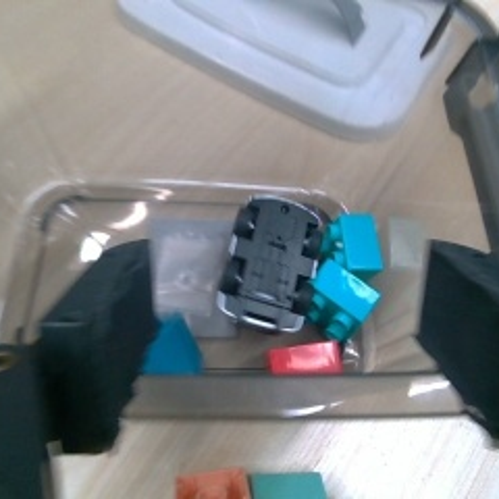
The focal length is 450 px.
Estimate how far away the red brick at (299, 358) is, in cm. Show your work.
Real size ≈ 3.3 cm
Opposite edges: (267, 361), (339, 356)
Size in pixels = √((339 - 267)² + (361 - 356)²) = 72 px
Distance = focal length · real size / size in pixels = 450 · 3.3 / 72 = 20.6 cm
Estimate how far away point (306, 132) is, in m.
0.306
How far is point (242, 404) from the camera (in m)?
0.105
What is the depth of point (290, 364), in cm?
20.2
